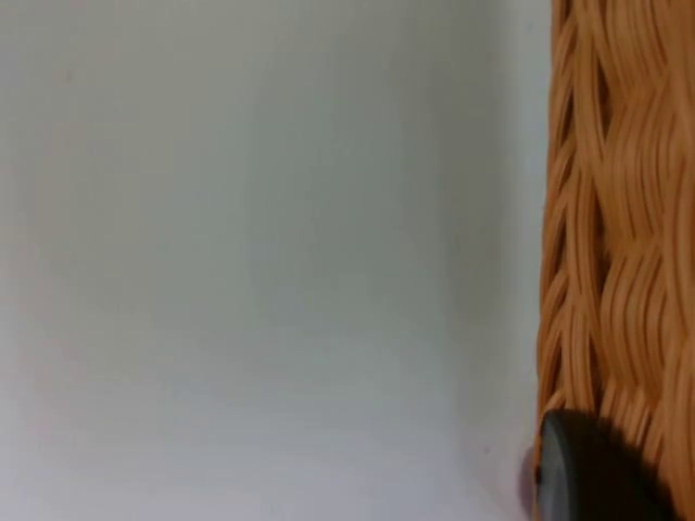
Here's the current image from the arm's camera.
(1) How far does the spot at pixel (613, 482) lie from the point of view of this shot (centimetres)? Digits only.
Solution: 11.6
(2) How far is the spot at pixel (395, 461) from me, looking through this camera (centimetres)? Digits only.
Solution: 31.4
(3) how far away is the spot at pixel (130, 77) from the camera in this shot
I need it in centimetres. Digits only.
Solution: 26.5
(4) Which is the more faraway one, the spot at pixel (371, 355) or the spot at pixel (125, 50)?
Solution: spot at pixel (371, 355)
(5) Check whether the distance from the camera to the spot at pixel (472, 193) is below 20 cm.
Solution: No.
(6) depth of the spot at pixel (501, 220)
I need it in centimetres. Digits only.
Solution: 33.6
